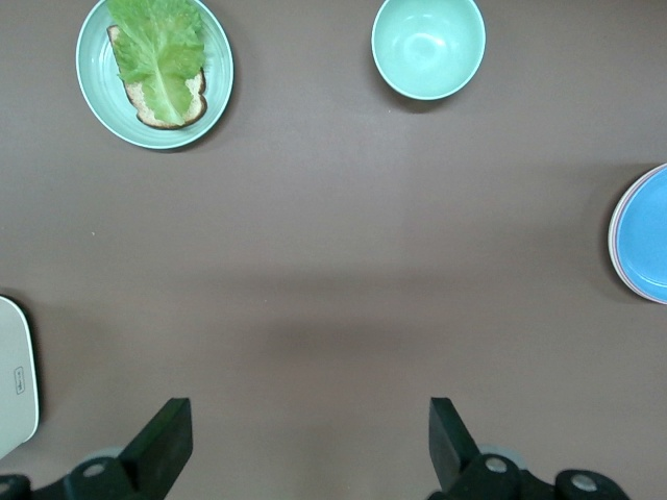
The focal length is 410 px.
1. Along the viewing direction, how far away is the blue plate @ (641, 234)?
Around 55.1cm.
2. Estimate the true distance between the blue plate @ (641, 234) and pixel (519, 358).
Around 23.8cm.
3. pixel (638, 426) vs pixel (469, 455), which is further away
Pixel (638, 426).
